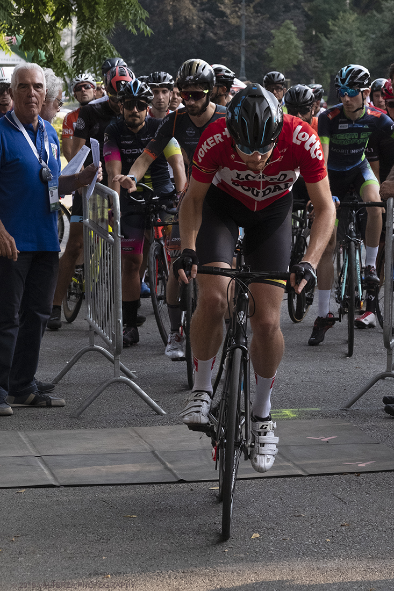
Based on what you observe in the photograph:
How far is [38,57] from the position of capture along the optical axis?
23.4 meters

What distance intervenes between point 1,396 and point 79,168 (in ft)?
5.78

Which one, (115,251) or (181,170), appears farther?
(181,170)

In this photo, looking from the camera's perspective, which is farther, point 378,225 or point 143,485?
point 378,225

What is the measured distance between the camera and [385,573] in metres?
6.74

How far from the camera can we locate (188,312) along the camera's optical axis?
12398 millimetres

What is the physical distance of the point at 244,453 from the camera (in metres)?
8.12

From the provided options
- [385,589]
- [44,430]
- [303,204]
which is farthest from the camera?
[303,204]

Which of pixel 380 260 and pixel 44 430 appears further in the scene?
pixel 380 260

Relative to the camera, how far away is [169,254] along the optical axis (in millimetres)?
14820

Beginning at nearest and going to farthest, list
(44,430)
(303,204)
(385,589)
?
(385,589), (44,430), (303,204)

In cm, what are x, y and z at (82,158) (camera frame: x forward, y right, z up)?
(1126, -82, 98)

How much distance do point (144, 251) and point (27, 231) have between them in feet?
22.7

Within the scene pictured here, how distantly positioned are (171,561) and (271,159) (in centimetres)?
223

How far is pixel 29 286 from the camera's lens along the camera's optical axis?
11453 mm

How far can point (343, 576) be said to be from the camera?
669 centimetres

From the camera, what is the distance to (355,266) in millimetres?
14773

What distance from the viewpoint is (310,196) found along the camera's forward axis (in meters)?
8.22

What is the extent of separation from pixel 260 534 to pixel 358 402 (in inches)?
183

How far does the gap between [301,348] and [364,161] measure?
2120mm

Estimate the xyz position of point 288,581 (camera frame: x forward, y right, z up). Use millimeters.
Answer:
(6617, 386, -1207)

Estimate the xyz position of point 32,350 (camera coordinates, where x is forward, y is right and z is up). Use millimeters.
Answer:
(11578, -1215, -403)

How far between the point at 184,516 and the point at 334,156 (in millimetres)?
8743
